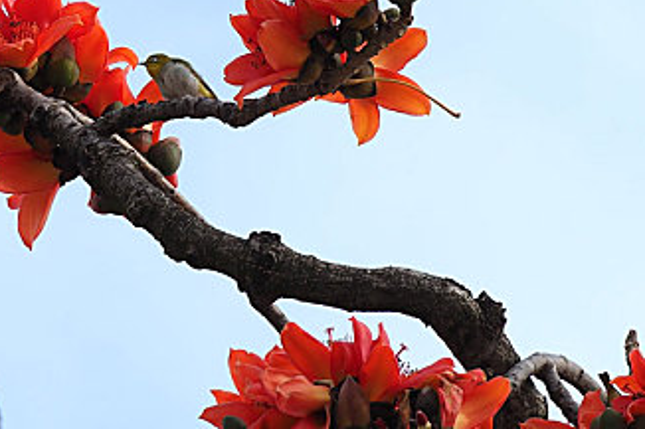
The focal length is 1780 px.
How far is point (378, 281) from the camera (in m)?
1.622
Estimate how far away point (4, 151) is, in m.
1.880
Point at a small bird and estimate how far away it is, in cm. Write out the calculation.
Pixel: (177, 78)
Edge pixels: (145, 60), (216, 97)
Size in pixels = √((216 − 145)² + (97 − 60)²) = 80 px
Real size ≈ 8.1 cm
Distance = focal length × real size / size in pixels = 1780 × 8.1 / 80 = 180.2 cm
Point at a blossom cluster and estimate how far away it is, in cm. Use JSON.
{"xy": [335, 22], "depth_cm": 171.0}
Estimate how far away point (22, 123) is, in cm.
182.8
